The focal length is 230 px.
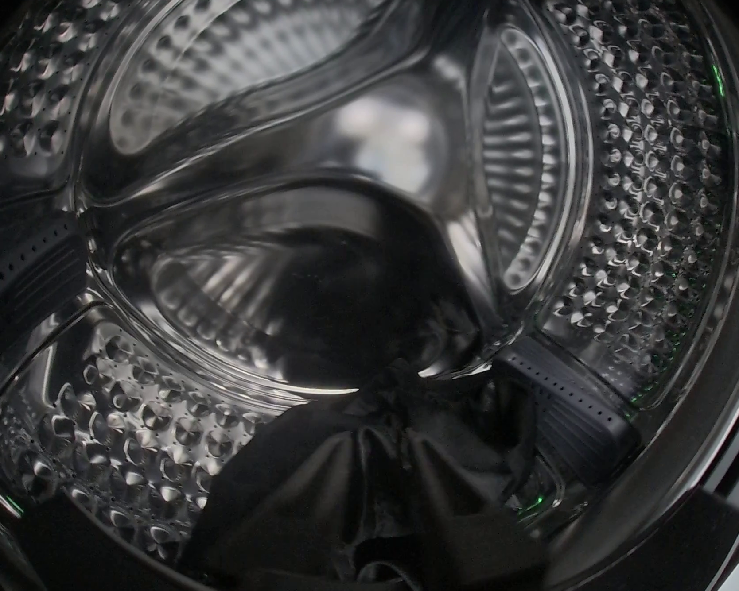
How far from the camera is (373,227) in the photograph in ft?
0.569

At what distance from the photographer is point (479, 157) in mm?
160

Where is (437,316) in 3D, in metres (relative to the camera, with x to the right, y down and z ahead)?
(0.071, 0.021, 0.234)

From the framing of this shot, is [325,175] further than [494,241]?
No

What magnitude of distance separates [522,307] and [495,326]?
0.050 m

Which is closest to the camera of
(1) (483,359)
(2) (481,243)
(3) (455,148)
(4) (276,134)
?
(4) (276,134)

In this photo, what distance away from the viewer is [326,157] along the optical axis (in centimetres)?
13.9

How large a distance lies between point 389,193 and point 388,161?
2.3cm

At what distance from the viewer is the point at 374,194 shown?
15.9cm

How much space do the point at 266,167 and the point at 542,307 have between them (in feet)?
1.094

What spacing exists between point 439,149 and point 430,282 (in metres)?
0.113

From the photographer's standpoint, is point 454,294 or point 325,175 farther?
point 454,294

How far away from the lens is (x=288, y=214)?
154mm

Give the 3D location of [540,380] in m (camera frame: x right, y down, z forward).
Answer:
(0.164, 0.079, 0.179)

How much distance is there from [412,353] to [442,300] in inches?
2.79

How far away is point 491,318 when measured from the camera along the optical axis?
242 millimetres

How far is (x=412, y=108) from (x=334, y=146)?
0.060m

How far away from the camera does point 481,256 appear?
0.658ft

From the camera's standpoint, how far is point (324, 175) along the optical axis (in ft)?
0.474

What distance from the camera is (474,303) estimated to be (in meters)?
0.229

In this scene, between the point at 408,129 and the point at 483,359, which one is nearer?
the point at 408,129

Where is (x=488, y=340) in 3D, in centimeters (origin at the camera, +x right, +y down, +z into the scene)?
(14.0, 5.1, 24.9)

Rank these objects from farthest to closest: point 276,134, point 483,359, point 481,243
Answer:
point 483,359
point 481,243
point 276,134
